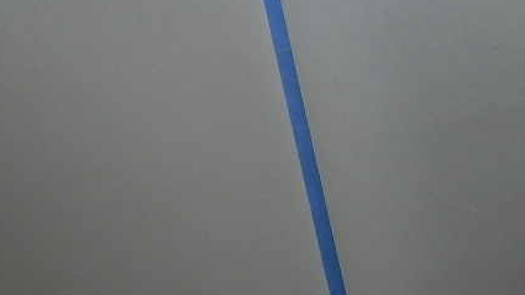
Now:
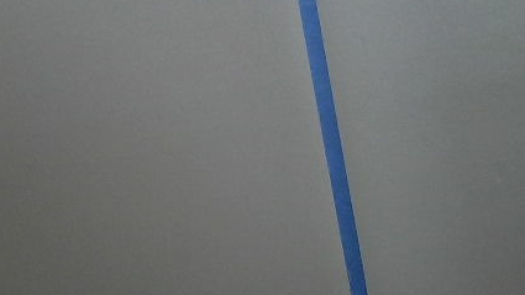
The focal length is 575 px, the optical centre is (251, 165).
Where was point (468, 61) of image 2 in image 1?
[438, 98]
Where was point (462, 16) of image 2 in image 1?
[430, 56]
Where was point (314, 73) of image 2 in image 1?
[292, 115]
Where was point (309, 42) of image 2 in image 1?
[286, 86]
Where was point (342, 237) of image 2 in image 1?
[326, 270]
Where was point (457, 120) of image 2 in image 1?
[431, 154]
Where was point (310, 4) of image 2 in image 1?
[286, 50]
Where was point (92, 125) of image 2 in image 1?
[83, 172]
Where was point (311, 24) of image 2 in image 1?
[288, 69]
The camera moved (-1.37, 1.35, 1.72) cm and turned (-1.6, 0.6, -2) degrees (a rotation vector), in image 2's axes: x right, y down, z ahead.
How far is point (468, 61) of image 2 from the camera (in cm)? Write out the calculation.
Same point in image 1: (438, 98)
Lens distortion: small
Corrected for the turn = (438, 98) rotated by (1.6, -0.6, 2) degrees = (435, 88)
Disparity in x = 435 - 468 = -33 px
Pixels from centre = 435 - 251 = 184 px
Depth = (focal length * move right - pixels from centre * move ahead) / disparity = (575 * (-1.37) - 184 * 1.72) / (-33) = (-787.75 - 316.48) / (-33) = -1104.23 / (-33) = 33.5 cm
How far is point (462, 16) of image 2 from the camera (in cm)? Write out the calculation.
Same point in image 1: (430, 56)
Lens distortion: small
Corrected for the turn = (430, 56) rotated by (1.6, -0.6, 2) degrees = (428, 46)
Disparity in x = 428 - 462 = -34 px
Pixels from centre = 428 - 251 = 177 px
Depth = (focal length * move right - pixels from centre * move ahead) / disparity = (575 * (-1.37) - 177 * 1.72) / (-34) = (-787.75 - 304.44) / (-34) = -1092.19 / (-34) = 32.1 cm
